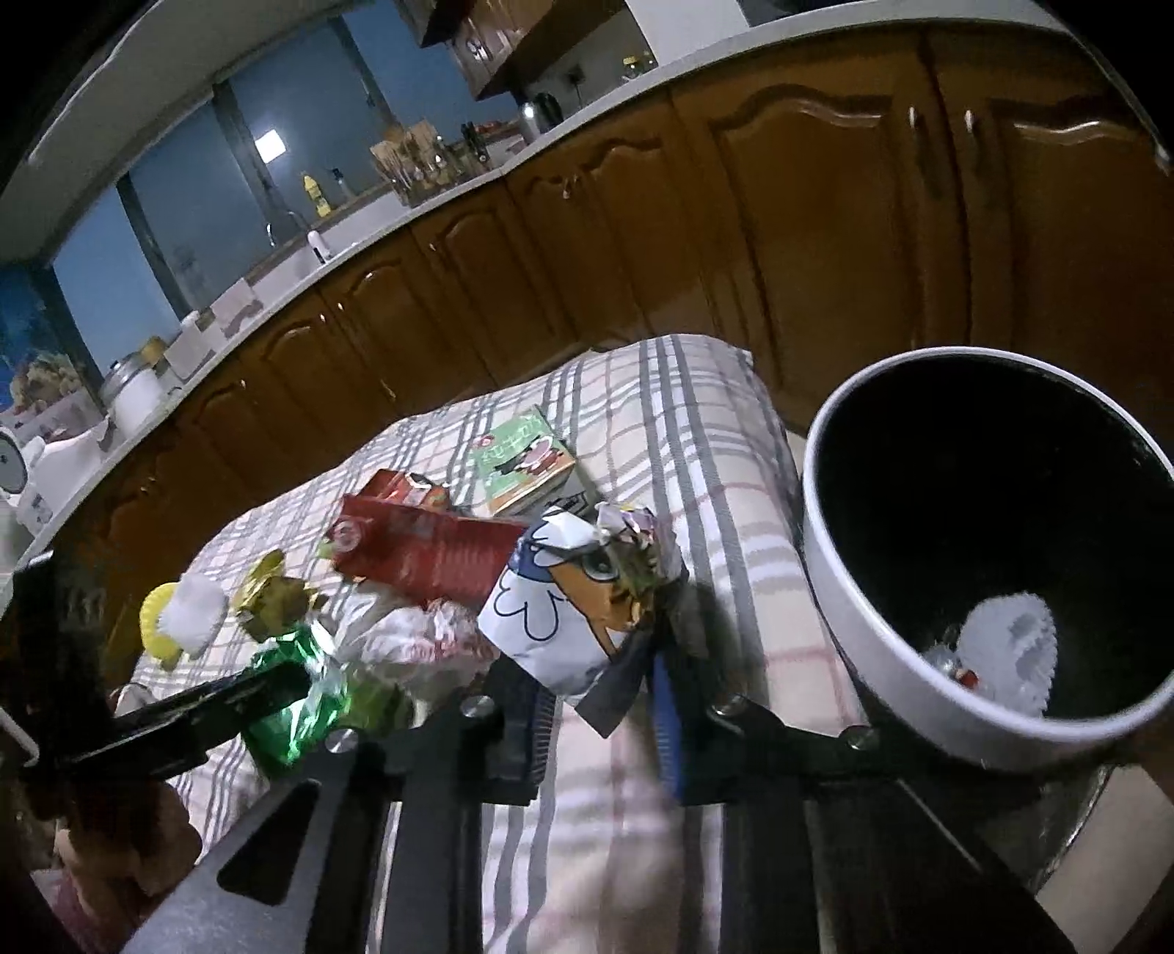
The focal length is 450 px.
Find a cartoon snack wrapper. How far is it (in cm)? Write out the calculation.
Position in the image: (569, 607)
Opposite edges: (508, 560), (650, 636)
Span in the image = √((650 - 508)² + (636 - 560)²) = 161 px
Real span ≈ 3.6 cm
Distance = focal length × real span / span in the image = 450 × 3.6 / 161 = 10.1 cm
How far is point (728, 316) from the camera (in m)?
0.840
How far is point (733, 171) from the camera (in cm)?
55.3
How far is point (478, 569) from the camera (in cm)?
16.1
